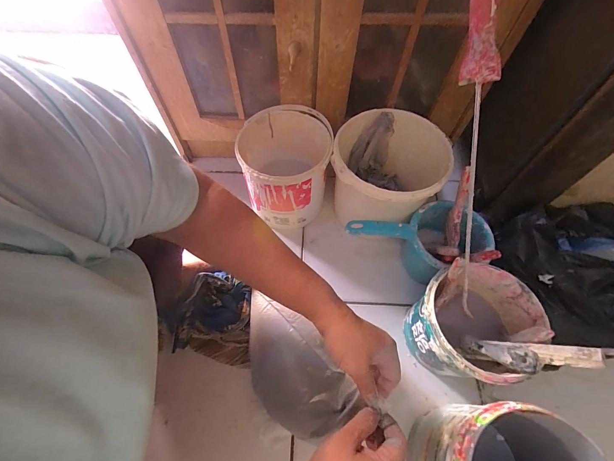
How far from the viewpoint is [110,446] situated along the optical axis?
0.673 ft

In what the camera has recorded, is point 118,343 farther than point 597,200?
No

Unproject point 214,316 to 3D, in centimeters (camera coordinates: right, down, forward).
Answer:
(-17.1, 15.9, 53.2)

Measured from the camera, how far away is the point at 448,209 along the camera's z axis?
1.794 feet

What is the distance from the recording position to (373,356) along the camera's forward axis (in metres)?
0.323

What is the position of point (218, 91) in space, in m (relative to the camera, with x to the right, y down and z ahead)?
(-0.176, -0.275, 0.570)

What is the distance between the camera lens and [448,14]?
0.461 metres

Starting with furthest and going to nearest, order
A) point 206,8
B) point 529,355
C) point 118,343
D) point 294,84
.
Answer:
1. point 294,84
2. point 206,8
3. point 529,355
4. point 118,343

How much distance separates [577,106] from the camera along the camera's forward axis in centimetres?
41.8

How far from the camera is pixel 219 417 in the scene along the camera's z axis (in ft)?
1.621

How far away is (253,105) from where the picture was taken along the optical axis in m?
0.622

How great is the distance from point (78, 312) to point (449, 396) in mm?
556

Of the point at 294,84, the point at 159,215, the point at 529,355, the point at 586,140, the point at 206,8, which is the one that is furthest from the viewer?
the point at 294,84

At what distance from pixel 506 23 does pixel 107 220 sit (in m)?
0.620

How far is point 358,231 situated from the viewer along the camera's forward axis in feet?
1.740

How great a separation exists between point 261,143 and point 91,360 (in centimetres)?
51.6

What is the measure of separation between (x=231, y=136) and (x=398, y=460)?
631 millimetres

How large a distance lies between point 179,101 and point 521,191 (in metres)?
0.672

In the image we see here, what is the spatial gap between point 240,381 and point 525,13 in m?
0.756

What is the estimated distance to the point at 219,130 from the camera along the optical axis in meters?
0.644

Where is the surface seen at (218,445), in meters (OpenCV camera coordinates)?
(-0.146, 0.354, 0.477)

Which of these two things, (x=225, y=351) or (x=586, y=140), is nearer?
(x=586, y=140)
